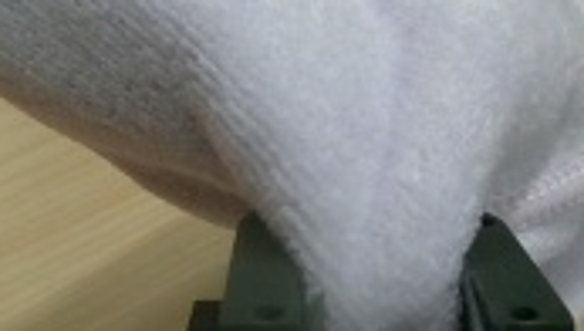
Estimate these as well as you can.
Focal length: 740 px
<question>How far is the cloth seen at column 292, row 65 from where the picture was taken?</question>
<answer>3.6 in</answer>
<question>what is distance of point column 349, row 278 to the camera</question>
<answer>3.5 in</answer>
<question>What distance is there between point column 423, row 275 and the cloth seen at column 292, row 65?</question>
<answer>1.2 in</answer>
